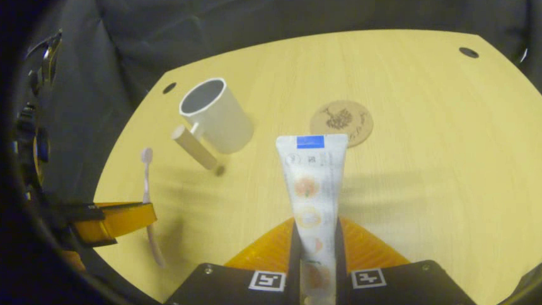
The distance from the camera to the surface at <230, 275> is 73 millimeters.
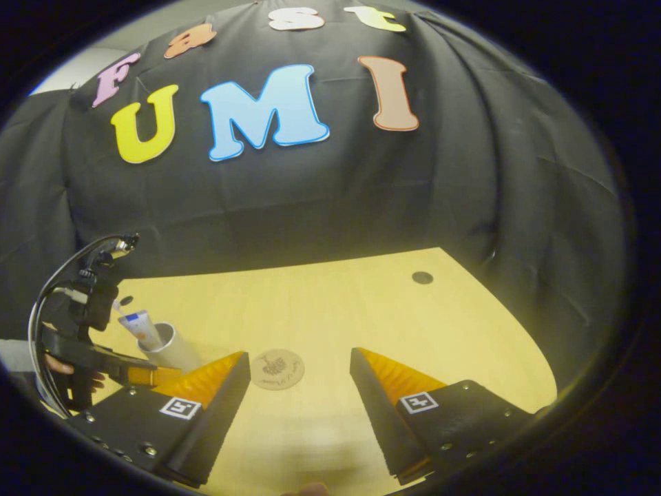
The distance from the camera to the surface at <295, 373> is 270 millimeters.
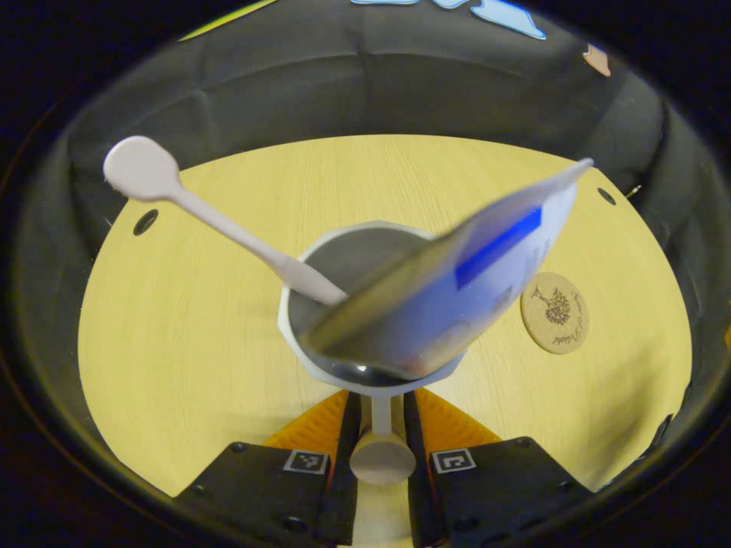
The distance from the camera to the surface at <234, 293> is 213 millimeters.
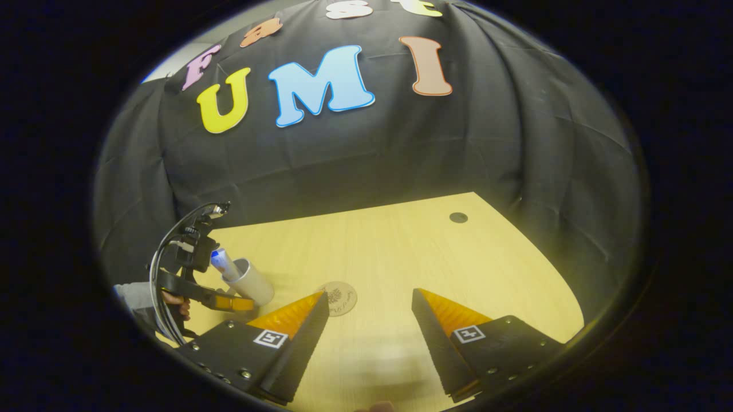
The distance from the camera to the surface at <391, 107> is 476 millimeters.
